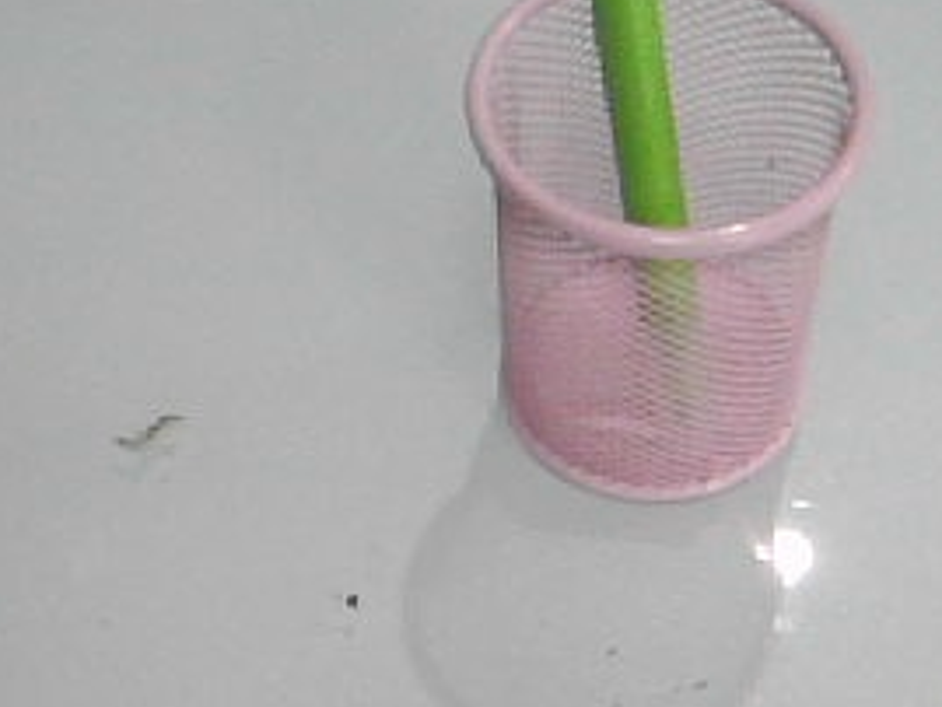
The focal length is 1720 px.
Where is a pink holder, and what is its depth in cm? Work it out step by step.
Position in the image: (656, 344)
Edges: (500, 249), (831, 213)
Size in pixels = √((831 − 500)² + (249 − 213)²) = 333 px
Physical size ≈ 7.4 cm
Depth = focal length × physical size ÷ size in pixels = 1720 × 7.4 ÷ 333 = 38.2 cm
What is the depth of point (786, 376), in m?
0.423
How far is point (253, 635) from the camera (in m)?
0.419
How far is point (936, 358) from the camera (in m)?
0.471
